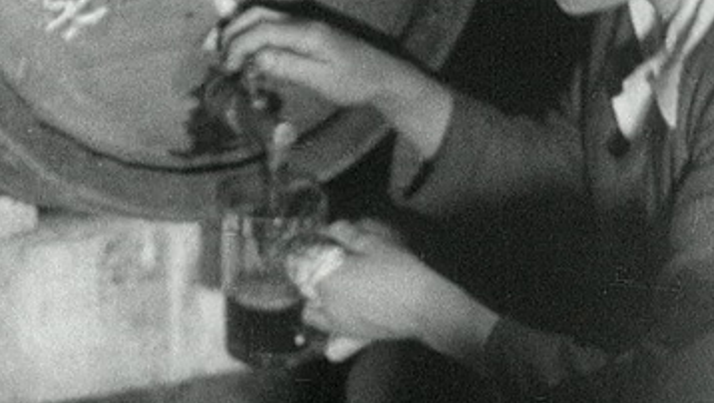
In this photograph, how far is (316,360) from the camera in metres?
3.57

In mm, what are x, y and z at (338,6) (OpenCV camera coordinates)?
(-27, -280, 2585)

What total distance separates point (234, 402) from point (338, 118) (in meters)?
1.15

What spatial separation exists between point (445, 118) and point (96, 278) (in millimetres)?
571

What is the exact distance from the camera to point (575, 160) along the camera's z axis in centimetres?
284

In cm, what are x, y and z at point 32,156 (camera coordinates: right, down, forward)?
(-42, -6, 229)

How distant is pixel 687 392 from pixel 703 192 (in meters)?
0.25

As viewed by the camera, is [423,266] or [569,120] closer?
[423,266]

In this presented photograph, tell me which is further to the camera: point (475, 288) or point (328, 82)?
point (475, 288)

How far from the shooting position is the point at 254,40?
2.41 meters

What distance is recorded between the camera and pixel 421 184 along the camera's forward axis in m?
2.79

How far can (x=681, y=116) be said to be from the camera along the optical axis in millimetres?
2368

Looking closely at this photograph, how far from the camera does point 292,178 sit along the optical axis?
8.40 feet

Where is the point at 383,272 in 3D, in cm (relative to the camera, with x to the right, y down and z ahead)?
(4, 9, 240)

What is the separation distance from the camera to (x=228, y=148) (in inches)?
99.6

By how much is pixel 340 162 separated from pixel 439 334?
0.32 m

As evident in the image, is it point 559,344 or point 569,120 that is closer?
point 559,344

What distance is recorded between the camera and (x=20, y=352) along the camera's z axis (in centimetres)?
257

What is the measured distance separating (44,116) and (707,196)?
857 millimetres

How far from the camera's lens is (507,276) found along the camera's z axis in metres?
2.94

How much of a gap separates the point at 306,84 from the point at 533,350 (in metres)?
0.49
